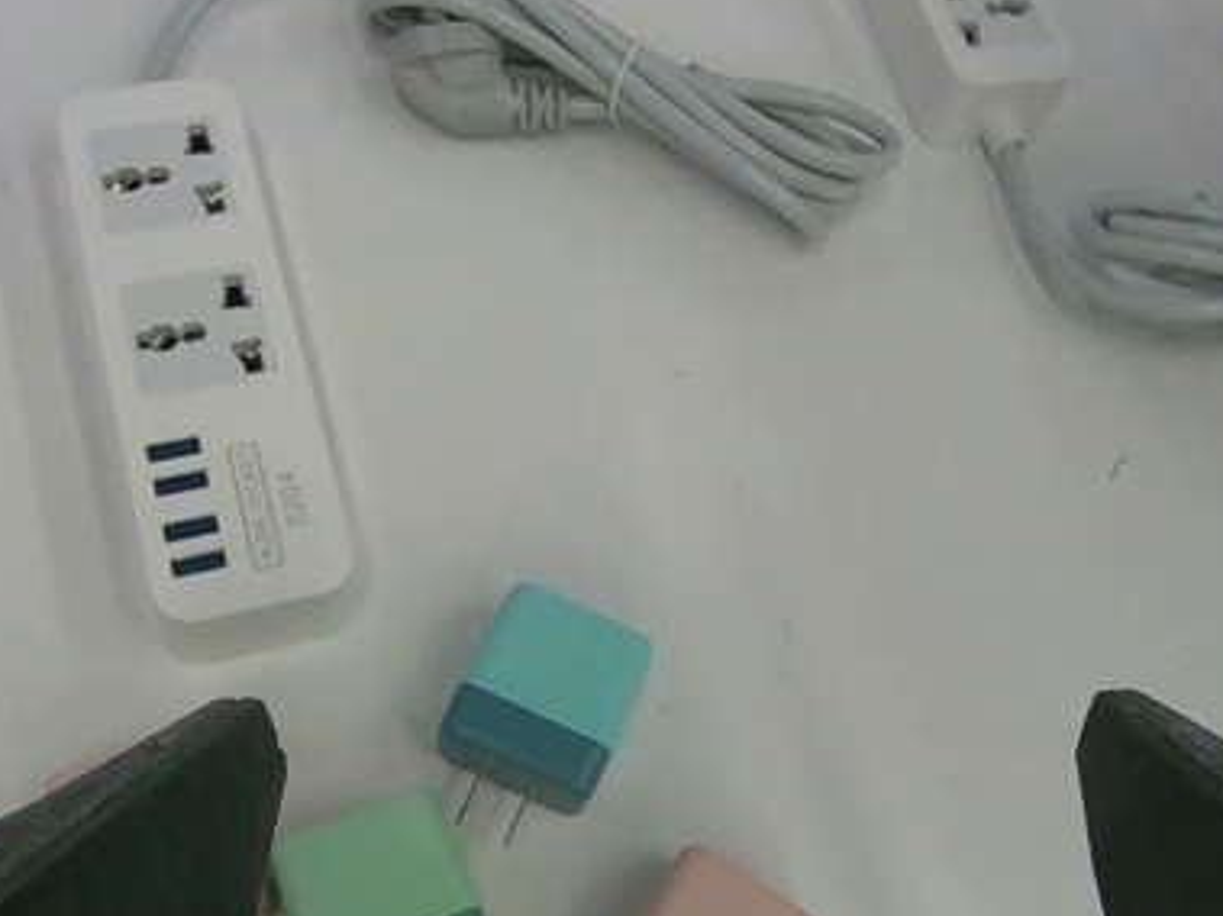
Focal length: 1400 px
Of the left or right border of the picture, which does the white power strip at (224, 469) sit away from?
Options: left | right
right
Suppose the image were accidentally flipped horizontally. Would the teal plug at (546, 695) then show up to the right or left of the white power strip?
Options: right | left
left
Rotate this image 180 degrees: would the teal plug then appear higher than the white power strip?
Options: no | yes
yes
